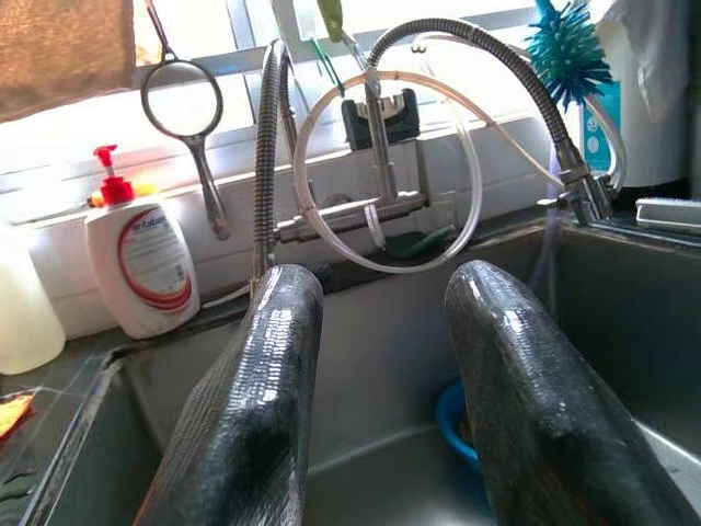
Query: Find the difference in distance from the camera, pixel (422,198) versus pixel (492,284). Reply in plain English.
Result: Taking pixel (492,284) as the reference, pixel (422,198) is farther away by 41.2 cm.
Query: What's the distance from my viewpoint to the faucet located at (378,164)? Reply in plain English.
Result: The distance between the camera and the faucet located at (378,164) comes out to 48.1 cm.
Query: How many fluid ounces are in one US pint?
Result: 16 fluid ounces
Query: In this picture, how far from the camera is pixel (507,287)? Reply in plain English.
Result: Looking through the camera, pixel (507,287) is about 8.2 cm away.
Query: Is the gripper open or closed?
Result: The gripper is open, with a wide gap between its fingers.
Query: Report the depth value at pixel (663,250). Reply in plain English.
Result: The camera depth at pixel (663,250) is 40.3 cm.
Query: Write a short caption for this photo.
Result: A robot gripper's view of a cluttered kitchen sink by a bright window.
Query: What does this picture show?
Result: Two dark, shiny gripper fingers reach over a kitchen sink with a coiled-spring faucet, a loop of clear tubing, and soap and other items along the back.
